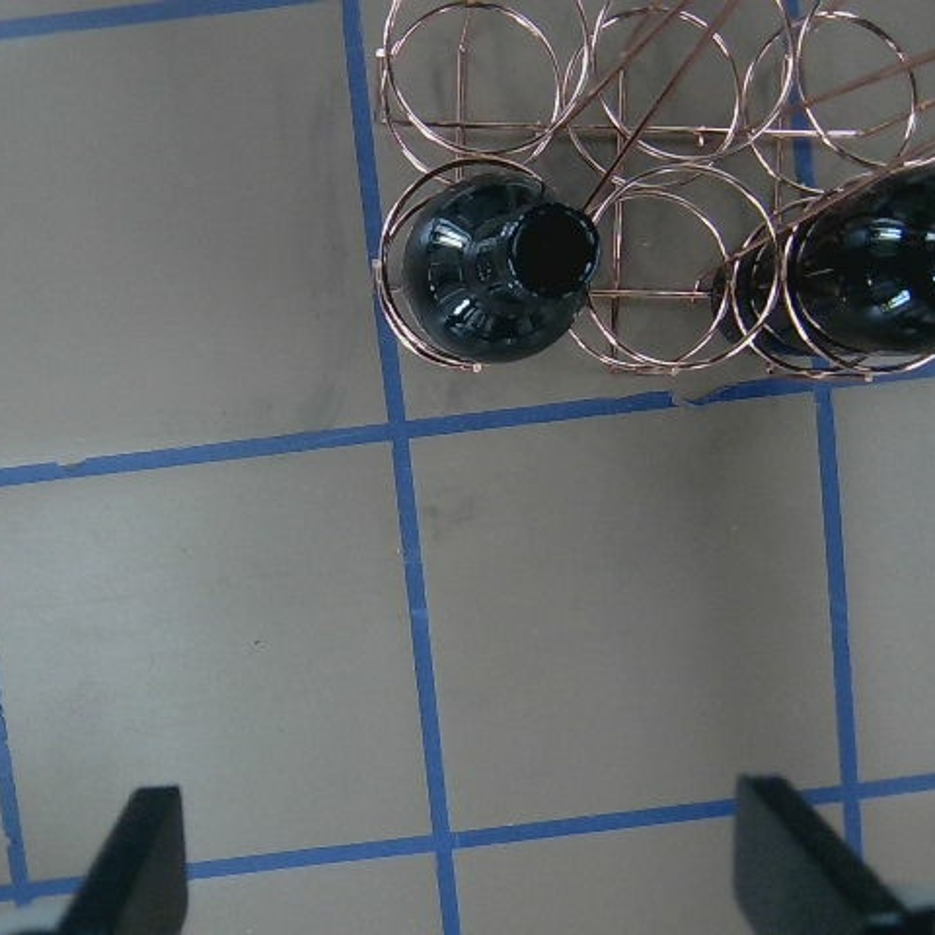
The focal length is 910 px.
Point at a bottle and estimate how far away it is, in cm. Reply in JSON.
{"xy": [501, 258], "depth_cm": 28.2}
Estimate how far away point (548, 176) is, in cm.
49.5
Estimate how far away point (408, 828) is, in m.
0.526
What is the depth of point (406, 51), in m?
0.489
